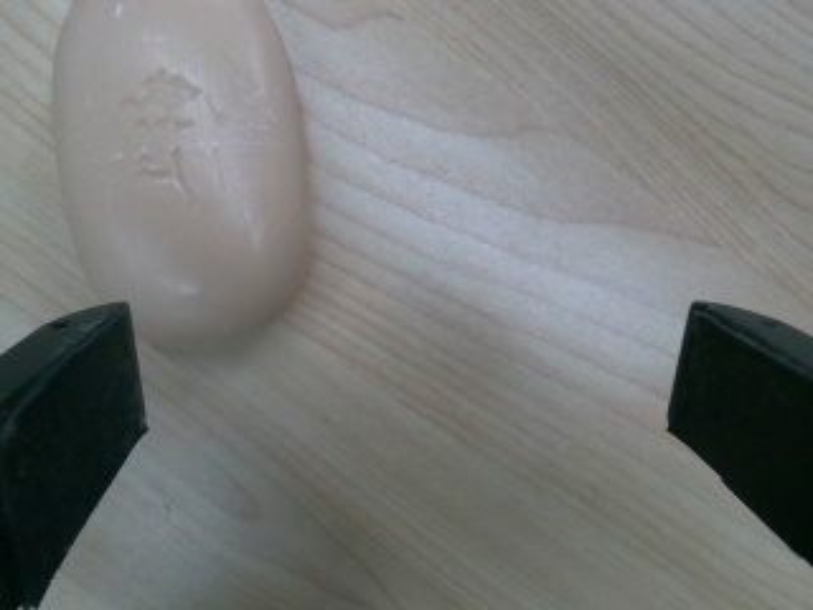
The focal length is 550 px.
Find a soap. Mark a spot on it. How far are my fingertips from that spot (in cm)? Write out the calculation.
Where the fingertips would meet: pixel (418, 336), depth ≈ 11.2 cm
Soap: pixel (179, 133), depth ≈ 12.1 cm
Ahead = object depth - fingertip depth = 12.1 - 11.2 = 0.9 cm
Right of the fingertips ≈ -5.2 cm
Down from the fingertips ≈ -4.4 cm
Straight-line distance = √(ahead² + right² + down²) = √(0.9² + (-5.2)² + (-4.4)²) = 6.9 cm
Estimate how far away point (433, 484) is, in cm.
14.8
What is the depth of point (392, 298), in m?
0.148
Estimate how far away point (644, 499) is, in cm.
14.8
